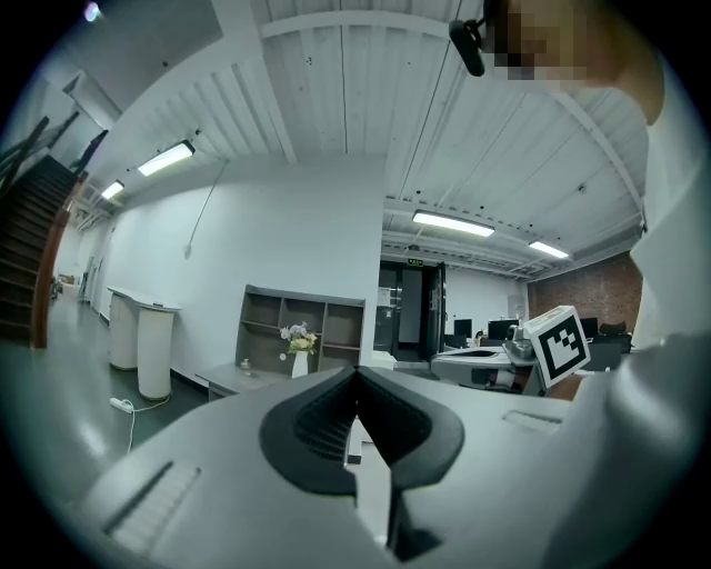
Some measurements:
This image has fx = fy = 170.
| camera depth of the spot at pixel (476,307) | 348 cm |
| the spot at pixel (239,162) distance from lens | 154 cm |
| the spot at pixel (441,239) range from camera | 278 cm |
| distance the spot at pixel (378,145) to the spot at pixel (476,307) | 392 cm |
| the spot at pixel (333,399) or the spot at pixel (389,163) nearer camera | the spot at pixel (333,399) |
